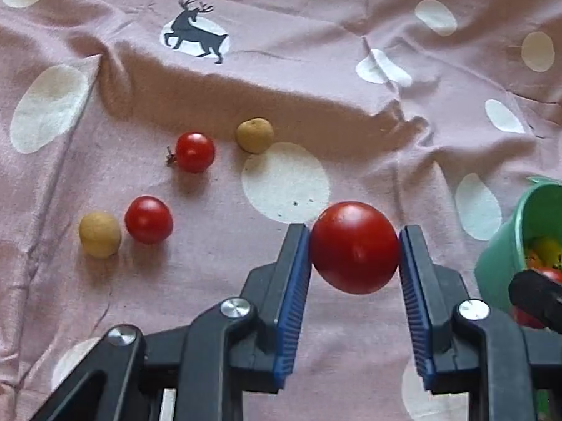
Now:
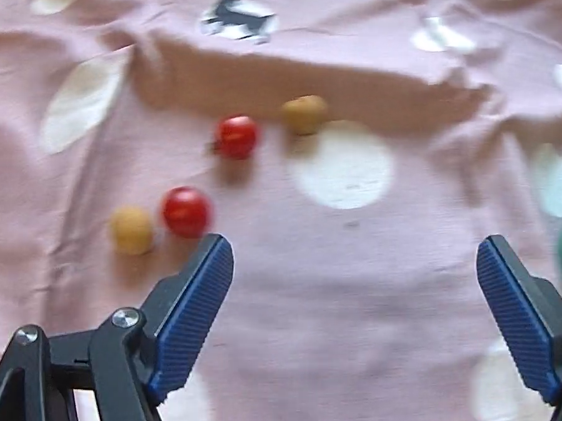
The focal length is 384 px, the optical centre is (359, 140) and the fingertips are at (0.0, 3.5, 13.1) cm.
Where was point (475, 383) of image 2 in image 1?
[403, 381]
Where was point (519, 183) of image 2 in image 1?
[444, 209]
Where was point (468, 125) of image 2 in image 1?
[401, 154]
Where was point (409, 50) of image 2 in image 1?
[351, 80]
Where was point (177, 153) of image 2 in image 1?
[137, 163]
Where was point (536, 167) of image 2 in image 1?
[460, 194]
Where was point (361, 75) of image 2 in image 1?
[306, 102]
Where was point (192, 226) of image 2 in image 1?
[153, 233]
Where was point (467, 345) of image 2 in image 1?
[395, 349]
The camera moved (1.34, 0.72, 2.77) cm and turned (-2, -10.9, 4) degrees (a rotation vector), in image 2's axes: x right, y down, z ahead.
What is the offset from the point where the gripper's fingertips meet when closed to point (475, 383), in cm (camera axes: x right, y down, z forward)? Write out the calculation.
Match in image 1: (403, 381)
Lens distortion: too large to triangulate
Estimated depth ≈ 17.1 cm
Right of the camera ≈ 6.3 cm
Down from the camera ≈ 13.2 cm
From the fingertips = (right, down, depth) − fingertips = (6.3, 13.2, 17.1) − (0.0, 3.5, 13.1) = (6.3, 9.7, 4.0) cm
Between the fingers? no
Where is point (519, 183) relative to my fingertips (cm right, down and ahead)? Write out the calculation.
Match in image 1: (444, 209)
Lens distortion: too large to triangulate
Estimated depth ≈ 24.3 cm
Right of the camera ≈ 10.9 cm
Down from the camera ≈ 2.9 cm
From the fingertips = (right, down, depth) − fingertips = (10.9, 2.9, 24.3) − (0.0, 3.5, 13.1) = (10.9, -0.6, 11.2) cm
Between the fingers? no
